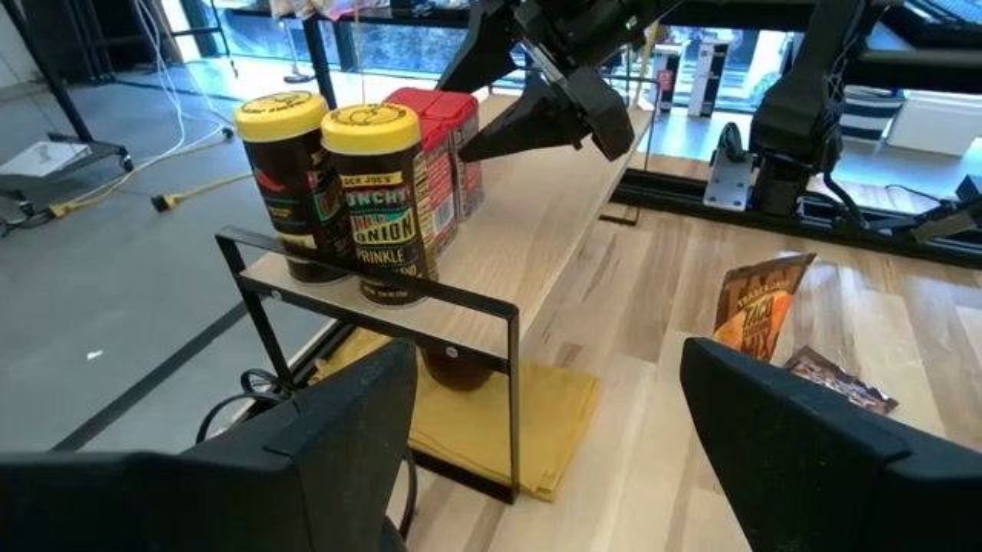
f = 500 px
Would a finger opening of 4 inches be too small for the yellow-lidded spice jar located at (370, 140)?
A: No
B: Yes
A: No
If the yellow-lidded spice jar located at (370, 140) marks the destination, how far should the yellow cloth located at (458, 431) travel left/right, up/down and forward/back as the camera sees it?
A: 1.2 inches to the left / 7.4 inches down / 6.0 inches back
B: 1.2 inches to the right / 7.4 inches up / 6.0 inches back
C: 1.2 inches to the right / 7.4 inches down / 6.0 inches back
D: 1.2 inches to the left / 7.4 inches up / 6.0 inches back
D: 1.2 inches to the left / 7.4 inches up / 6.0 inches back
